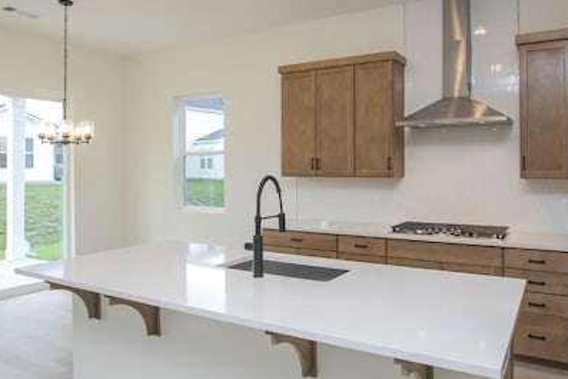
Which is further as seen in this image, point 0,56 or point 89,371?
point 0,56

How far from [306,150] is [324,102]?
48 centimetres

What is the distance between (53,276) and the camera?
7.69 feet

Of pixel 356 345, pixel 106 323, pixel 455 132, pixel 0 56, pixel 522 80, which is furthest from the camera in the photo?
pixel 0 56

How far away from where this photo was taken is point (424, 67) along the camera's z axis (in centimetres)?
388

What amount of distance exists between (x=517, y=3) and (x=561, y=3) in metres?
0.32

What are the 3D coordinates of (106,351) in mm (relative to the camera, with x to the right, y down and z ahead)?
(-953, 872, 2627)

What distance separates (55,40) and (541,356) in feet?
18.8

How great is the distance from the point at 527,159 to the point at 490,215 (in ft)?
2.05

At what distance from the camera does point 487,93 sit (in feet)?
11.8

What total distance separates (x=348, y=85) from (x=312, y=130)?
540 millimetres

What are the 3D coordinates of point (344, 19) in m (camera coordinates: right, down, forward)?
(0.59, -1.67, 4.31)

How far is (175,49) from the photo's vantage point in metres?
5.69

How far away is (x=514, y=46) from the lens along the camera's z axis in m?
3.44

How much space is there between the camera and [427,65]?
3.87 meters

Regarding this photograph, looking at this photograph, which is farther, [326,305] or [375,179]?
[375,179]

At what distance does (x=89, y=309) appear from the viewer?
2.59 metres

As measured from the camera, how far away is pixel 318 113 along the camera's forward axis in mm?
4118

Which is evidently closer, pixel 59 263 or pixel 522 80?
pixel 59 263

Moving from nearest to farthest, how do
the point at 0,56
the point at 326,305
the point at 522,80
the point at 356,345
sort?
the point at 356,345
the point at 326,305
the point at 522,80
the point at 0,56

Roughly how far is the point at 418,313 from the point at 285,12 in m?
3.44

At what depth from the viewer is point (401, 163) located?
3964mm

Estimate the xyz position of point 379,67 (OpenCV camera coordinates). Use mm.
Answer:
(826, -1045, 3776)
